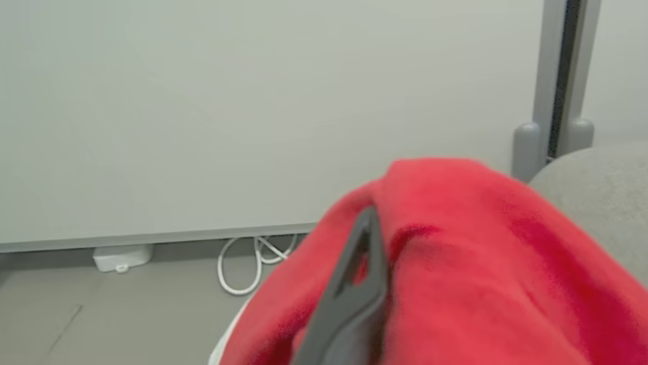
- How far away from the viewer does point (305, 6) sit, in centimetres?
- 65.3 cm
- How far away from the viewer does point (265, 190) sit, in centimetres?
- 82.1 cm
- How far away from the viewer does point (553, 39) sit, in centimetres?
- 63.6 cm
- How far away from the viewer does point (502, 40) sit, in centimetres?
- 64.5 cm
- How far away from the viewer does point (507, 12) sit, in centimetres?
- 62.4 cm
